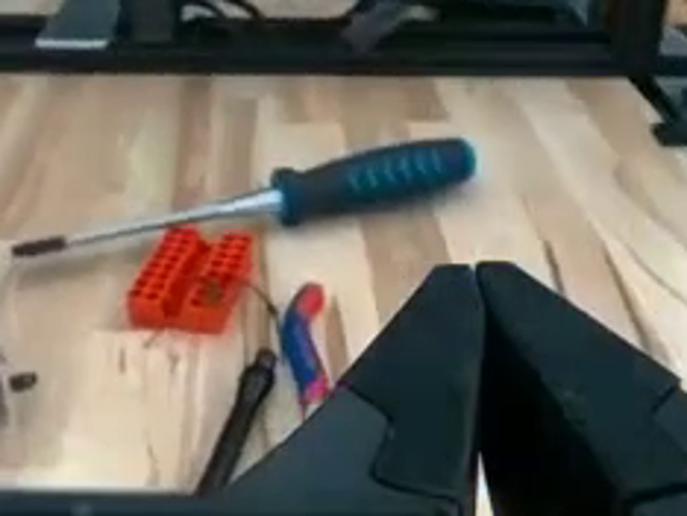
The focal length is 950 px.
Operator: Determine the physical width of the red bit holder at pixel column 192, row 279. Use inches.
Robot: 2.0 inches
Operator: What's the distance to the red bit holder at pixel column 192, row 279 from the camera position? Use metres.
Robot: 0.467 metres
